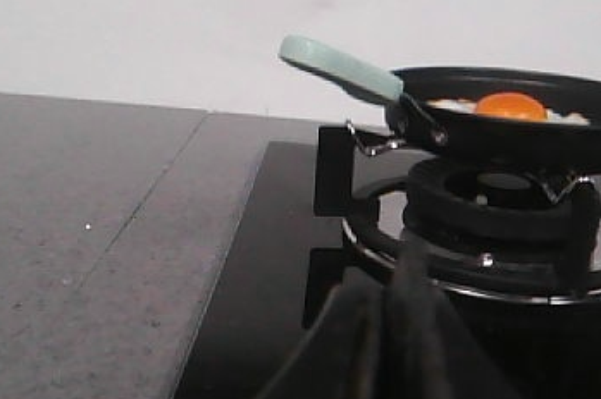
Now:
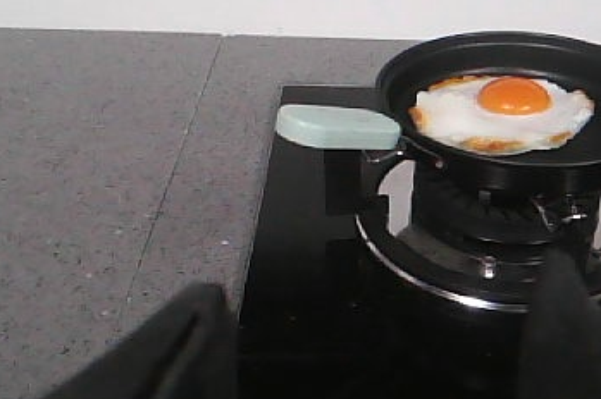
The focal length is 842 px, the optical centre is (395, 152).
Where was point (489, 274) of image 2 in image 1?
[488, 262]
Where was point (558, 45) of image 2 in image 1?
[551, 82]
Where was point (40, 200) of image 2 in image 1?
[5, 200]
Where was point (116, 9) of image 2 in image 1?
[104, 77]
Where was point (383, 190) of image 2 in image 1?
[372, 204]
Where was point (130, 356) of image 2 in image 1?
on the gripper
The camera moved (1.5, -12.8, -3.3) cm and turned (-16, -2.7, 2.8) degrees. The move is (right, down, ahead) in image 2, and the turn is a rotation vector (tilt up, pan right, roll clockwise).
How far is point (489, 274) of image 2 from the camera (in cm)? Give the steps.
Match in image 1: (488, 262)
Lens distortion: small
Without the rotation = (488, 262) rotated by (16, 2.7, -2.8) degrees = (529, 20)
Disparity in y = 20 - 274 = -254 px
Pixels from centre = 20 - 152 = -132 px
Depth = (focal length * move down - pixels from centre * move ahead) / disparity = (842 * (-12.8) - (-132) * (-3.3)) / (-254) = (-10777.6 - 435.6) / (-254) = -11213.2 / (-254) = 44.1 cm
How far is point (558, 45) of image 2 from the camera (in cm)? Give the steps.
Match in image 1: (551, 82)
Lens distortion: small
Without the rotation = (551, 82) rotated by (16, 2.7, -2.8) degrees = (595, -179)
Disparity in y = -179 - 45 = -224 px
Pixels from centre = -179 - 152 = -331 px
Depth = (focal length * move down - pixels from centre * move ahead) / disparity = (842 * (-12.8) - (-331) * (-3.3)) / (-224) = (-10777.6 - 1092.3) / (-224) = -11869.9 / (-224) = 53.0 cm
